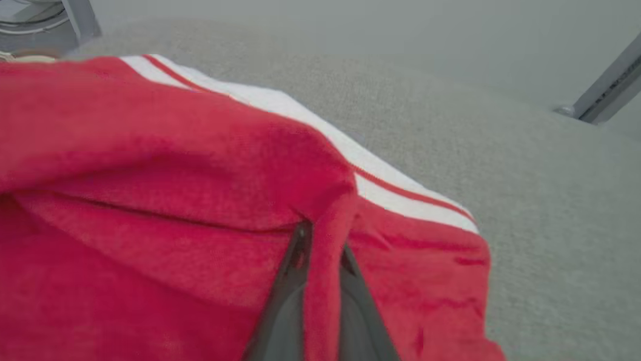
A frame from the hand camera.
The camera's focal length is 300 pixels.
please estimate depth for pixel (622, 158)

I'd say 0.215 metres.

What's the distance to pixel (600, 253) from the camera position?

Approximately 0.143 metres.

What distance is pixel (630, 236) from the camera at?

It's roughly 0.155 metres from the lens.

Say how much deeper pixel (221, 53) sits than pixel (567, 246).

0.079 metres farther.

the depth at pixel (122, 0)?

The depth is 0.599 metres.

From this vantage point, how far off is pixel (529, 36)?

The depth is 0.449 metres.

